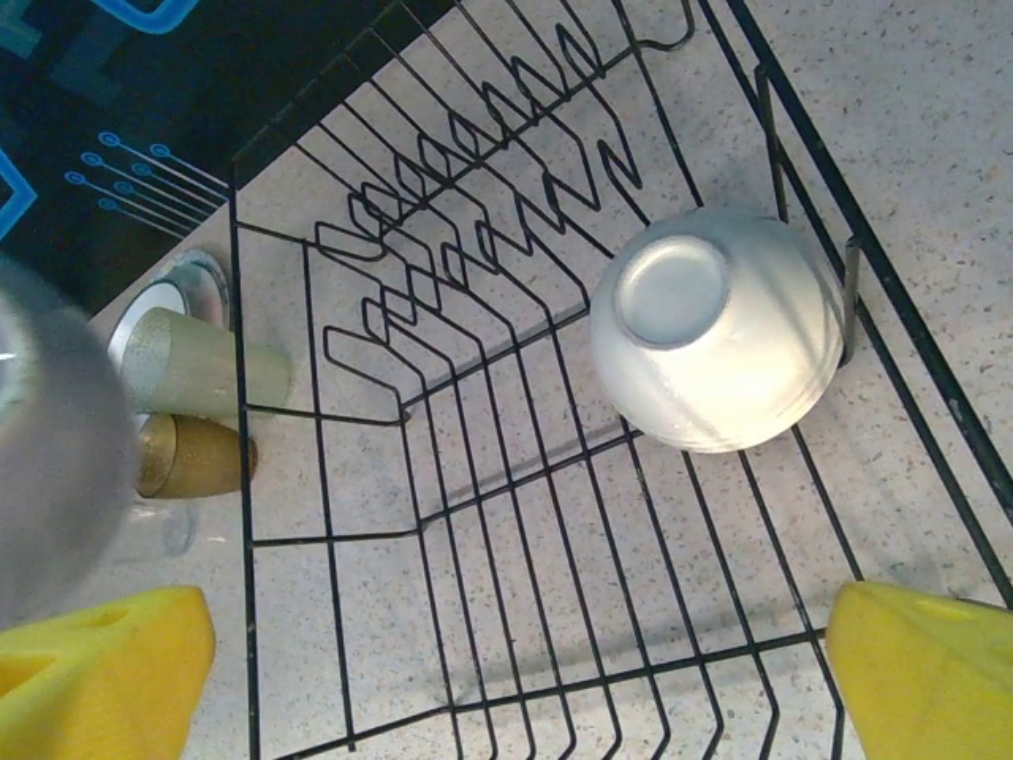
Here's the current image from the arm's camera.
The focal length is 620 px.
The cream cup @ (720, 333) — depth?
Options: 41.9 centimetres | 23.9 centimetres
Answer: 23.9 centimetres
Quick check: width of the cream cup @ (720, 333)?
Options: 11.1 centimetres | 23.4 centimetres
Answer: 11.1 centimetres
